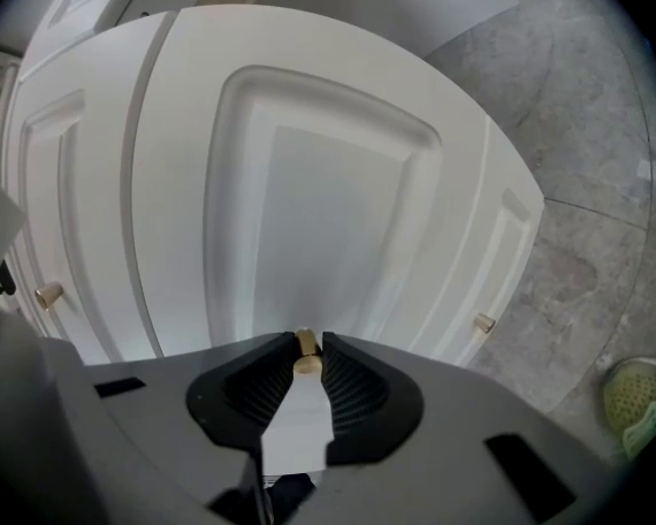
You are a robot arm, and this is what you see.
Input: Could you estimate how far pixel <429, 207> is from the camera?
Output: About 9.6 cm.
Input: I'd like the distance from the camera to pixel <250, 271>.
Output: About 8.7 cm.
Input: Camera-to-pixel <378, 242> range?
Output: About 9.9 cm.
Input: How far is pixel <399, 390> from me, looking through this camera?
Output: About 5.3 cm.
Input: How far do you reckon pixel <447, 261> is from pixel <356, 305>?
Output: About 7.4 cm.
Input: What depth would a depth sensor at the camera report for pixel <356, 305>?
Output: About 11.6 cm.
